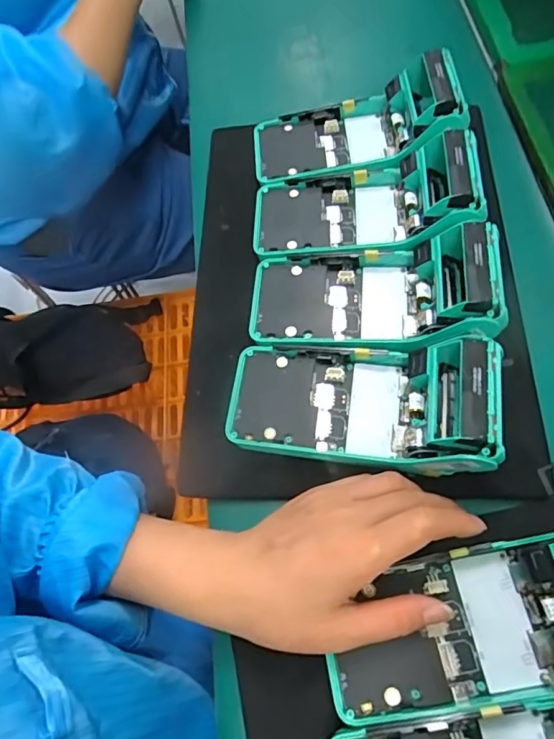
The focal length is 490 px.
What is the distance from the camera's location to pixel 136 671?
0.908ft

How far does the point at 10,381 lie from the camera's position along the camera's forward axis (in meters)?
0.689

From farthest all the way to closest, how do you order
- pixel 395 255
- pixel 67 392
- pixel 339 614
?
1. pixel 67 392
2. pixel 395 255
3. pixel 339 614

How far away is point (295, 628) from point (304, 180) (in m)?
0.333

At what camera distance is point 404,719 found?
262 millimetres

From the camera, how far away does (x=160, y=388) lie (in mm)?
722

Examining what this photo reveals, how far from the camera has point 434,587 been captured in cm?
28.5

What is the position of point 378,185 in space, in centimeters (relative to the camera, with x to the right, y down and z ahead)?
(8.5, -15.5, 41.1)

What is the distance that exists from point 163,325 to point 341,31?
0.910m

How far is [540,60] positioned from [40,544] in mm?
589

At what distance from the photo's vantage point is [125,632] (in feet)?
1.001

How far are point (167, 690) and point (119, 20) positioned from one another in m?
0.686

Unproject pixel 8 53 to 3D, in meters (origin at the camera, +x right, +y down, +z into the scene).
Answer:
(-0.234, -0.276, 0.423)

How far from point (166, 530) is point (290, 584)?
0.299 feet

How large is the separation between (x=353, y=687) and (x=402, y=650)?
0.034 meters

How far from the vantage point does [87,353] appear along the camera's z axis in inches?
26.24

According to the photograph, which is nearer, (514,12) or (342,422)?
(342,422)

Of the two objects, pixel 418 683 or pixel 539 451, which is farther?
pixel 539 451

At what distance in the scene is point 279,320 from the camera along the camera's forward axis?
1.204ft

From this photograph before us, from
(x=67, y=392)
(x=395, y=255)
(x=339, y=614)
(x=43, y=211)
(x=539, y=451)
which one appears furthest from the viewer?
(x=67, y=392)

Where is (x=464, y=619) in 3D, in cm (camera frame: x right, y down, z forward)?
(10.7, 14.3, 28.4)

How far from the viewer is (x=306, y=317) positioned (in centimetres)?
36.9

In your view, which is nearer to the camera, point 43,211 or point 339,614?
point 339,614
